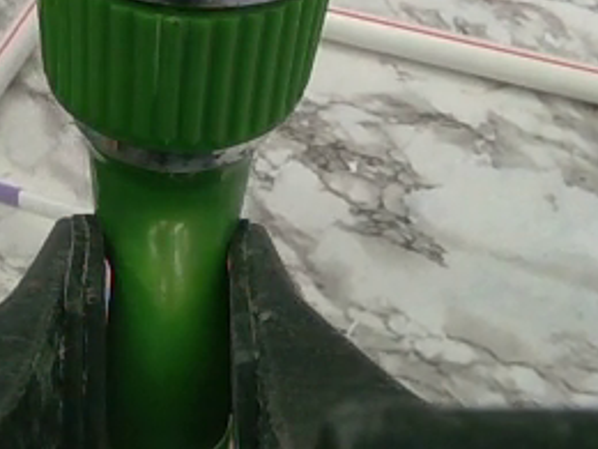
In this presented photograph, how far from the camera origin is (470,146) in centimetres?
61.6

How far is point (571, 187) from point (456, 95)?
10.1 cm

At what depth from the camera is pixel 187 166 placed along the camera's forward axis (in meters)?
0.117

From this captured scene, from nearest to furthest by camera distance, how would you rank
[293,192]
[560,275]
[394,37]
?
1. [560,275]
2. [293,192]
3. [394,37]

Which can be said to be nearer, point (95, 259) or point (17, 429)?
point (17, 429)

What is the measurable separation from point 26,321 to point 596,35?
2.063 ft

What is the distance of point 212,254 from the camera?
128 millimetres

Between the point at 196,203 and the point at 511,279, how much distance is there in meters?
0.466

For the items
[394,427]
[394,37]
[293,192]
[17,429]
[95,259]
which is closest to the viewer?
[394,427]

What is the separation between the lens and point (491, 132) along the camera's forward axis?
62.1 centimetres

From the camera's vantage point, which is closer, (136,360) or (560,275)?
(136,360)

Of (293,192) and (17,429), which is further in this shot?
(293,192)

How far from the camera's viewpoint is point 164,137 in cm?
11.0

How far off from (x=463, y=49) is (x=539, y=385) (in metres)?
0.242

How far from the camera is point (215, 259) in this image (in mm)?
128

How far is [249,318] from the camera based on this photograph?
0.107 meters

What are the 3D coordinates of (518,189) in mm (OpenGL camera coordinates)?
(140, 23, -598)

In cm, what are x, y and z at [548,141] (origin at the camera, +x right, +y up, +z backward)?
(16.5, 5.6, -61.6)

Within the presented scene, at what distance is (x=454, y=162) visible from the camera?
24.04 inches

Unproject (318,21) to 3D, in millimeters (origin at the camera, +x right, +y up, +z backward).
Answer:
(2, 25, -112)

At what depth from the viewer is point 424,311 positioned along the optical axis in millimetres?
558

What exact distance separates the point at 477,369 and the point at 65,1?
469mm

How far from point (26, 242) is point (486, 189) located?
0.304 metres
